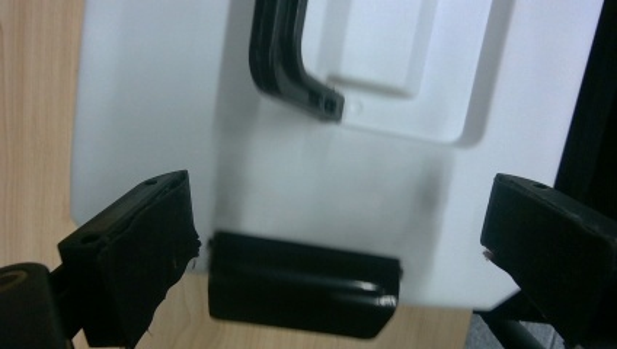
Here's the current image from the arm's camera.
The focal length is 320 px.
What would the black latch measure tip to tip?
(1) 33cm
(2) 71cm
(3) 15cm
(4) 7cm
Answer:
(4)
Width of the black latch please.
(1) 6cm
(2) 3cm
(3) 10cm
Answer:
(2)
How far apart, point to point, are the lid near [144, 109] and the black latch near [303, 295]?
(1) 3cm
(2) 2cm
(3) 5cm
(4) 10cm
Answer:
(4)
